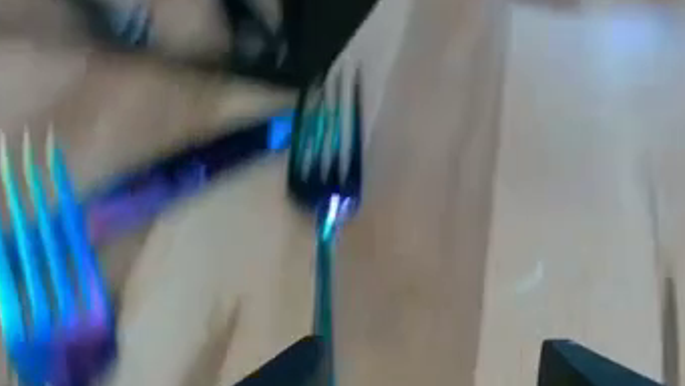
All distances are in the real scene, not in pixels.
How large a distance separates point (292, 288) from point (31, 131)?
107 millimetres

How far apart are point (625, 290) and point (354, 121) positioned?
0.108 metres

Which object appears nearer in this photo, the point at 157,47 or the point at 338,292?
the point at 338,292

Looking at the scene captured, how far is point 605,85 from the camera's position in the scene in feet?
0.888

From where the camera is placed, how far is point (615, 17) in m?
0.315

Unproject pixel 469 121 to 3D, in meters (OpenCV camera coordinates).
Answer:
(0.048, -0.026, 0.246)

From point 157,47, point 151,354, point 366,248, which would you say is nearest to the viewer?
point 151,354

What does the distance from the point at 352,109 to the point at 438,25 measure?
78 mm

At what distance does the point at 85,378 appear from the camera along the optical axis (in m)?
0.153

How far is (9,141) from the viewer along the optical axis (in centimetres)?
21.4

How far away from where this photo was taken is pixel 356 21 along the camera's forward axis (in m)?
0.203

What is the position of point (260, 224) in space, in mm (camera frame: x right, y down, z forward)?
(-25, 10, 198)

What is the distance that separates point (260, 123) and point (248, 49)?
4.6 centimetres

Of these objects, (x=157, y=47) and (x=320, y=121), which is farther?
(x=157, y=47)

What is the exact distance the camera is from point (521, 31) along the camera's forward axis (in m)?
0.298

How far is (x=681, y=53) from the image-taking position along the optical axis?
0.295 meters

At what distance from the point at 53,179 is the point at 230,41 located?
9.6cm

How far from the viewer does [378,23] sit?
0.292 metres

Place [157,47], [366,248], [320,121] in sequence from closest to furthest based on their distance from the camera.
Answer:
[366,248]
[320,121]
[157,47]

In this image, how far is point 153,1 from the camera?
287 millimetres

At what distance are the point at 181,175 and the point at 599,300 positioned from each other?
0.439ft

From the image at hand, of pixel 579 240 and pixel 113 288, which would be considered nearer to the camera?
pixel 113 288

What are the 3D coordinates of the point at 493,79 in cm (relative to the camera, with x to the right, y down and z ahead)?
(6.1, -4.6, 26.7)
